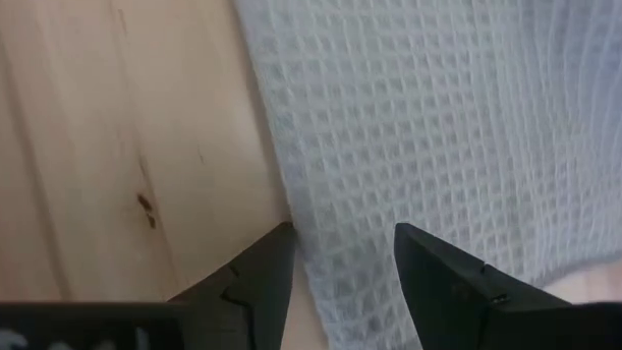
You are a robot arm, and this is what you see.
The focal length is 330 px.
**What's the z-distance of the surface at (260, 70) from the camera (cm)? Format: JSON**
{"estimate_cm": 10.6}

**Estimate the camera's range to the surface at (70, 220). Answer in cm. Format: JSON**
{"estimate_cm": 8.8}

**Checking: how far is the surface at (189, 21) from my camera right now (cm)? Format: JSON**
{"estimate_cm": 9.8}

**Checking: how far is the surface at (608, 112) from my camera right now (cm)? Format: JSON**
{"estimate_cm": 16.7}

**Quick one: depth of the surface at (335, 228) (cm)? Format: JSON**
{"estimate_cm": 11.5}

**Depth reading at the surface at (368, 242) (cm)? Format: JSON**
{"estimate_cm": 11.9}

